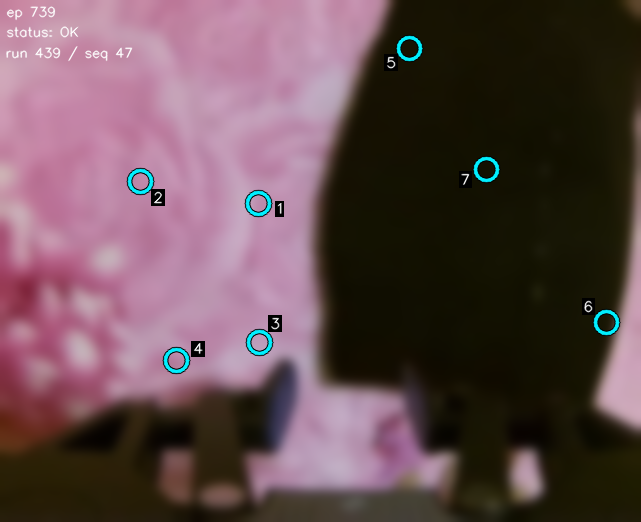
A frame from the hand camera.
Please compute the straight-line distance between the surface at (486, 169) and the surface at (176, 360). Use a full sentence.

The surface at (486, 169) and the surface at (176, 360) are 25.0 centimeters apart.

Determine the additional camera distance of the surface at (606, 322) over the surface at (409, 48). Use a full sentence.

The surface at (606, 322) sits deeper in the scene than the surface at (409, 48), by 12.9 centimeters.

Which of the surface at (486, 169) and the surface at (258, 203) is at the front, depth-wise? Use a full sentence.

When the surface at (486, 169) and the surface at (258, 203) are compared by distance to the camera, the closer is the surface at (258, 203).

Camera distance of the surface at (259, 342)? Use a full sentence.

In this image, the depth of the surface at (259, 342) is roughly 22.2 centimeters.

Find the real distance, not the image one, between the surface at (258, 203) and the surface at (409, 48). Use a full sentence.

The surface at (409, 48) lies at a distance from the surface at (258, 203) of about 16.3 centimeters.

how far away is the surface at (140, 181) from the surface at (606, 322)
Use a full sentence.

The actual distance between the surface at (606, 322) and the surface at (140, 181) is close to 46.5 centimeters.

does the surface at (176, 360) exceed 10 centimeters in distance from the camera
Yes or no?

yes

